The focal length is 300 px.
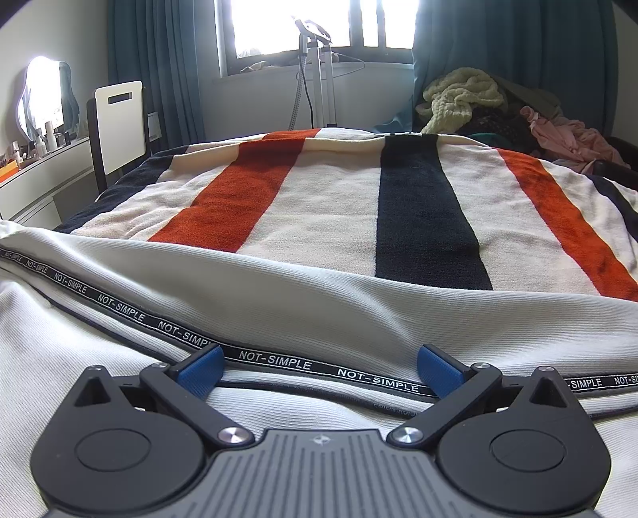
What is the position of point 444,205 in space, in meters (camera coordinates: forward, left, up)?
(0.310, -0.135, 0.081)

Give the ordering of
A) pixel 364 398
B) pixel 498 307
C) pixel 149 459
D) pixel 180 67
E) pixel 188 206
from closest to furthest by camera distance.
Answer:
1. pixel 149 459
2. pixel 364 398
3. pixel 498 307
4. pixel 188 206
5. pixel 180 67

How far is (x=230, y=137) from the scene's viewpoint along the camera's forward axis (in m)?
1.566

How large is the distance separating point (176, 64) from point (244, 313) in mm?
1817

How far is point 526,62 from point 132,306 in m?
1.908

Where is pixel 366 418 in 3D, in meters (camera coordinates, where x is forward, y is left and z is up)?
(0.123, -0.019, -0.064)

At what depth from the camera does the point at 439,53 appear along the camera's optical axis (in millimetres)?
1081

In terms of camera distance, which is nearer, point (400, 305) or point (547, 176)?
point (400, 305)

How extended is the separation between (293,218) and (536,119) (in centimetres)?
125.9

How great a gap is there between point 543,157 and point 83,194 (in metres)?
2.178

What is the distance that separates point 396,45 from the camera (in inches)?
49.69

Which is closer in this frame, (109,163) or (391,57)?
(109,163)

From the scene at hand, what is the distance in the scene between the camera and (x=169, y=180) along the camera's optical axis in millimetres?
391

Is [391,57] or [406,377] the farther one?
[391,57]

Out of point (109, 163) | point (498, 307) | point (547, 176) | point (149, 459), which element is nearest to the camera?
point (149, 459)

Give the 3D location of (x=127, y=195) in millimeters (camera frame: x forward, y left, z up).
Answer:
(346, 281, 117)

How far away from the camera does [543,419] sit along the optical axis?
2.15 inches

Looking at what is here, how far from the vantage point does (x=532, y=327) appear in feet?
0.509

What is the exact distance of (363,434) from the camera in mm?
61

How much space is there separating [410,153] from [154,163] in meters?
0.431

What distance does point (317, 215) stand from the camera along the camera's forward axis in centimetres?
29.8

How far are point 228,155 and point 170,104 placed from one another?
1.455 m

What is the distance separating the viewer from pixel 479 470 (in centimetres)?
4.5
